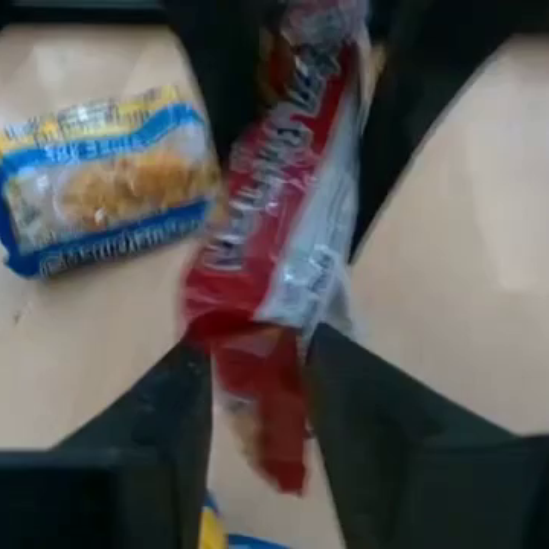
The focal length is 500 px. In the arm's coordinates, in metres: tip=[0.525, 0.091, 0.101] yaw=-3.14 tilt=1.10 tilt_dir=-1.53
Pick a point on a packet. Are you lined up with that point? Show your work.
Packet: pixel (281, 199)
Going straight down, the gripper lands at: (250, 357)
Offset right in the image ≈ 0.009 m
Offset up in the image ≈ 0.026 m
Image right, in the arm's axes = (cos(yaw), sin(yaw)) = (cos(-3.14), sin(-3.14)) = (-1.000, -0.002)
Image up, in the arm's axes = (-sin(yaw), cos(yaw)) = (0.002, -1.000)
Move = offset right × image right + offset up × image up = 0.009 × (-1.000, -0.002) + 0.026 × (0.002, -1.000) = (-0.009, -0.026) m
Target = tip + move = (0.525, 0.091) + (-0.009, -0.026) = (0.516, 0.065) m
Length of the move = √((-0.009)² + (-0.026)²) = 0.028 m
Lined up (within 0.02 m)? 0.028 ≥ 0.02, so no
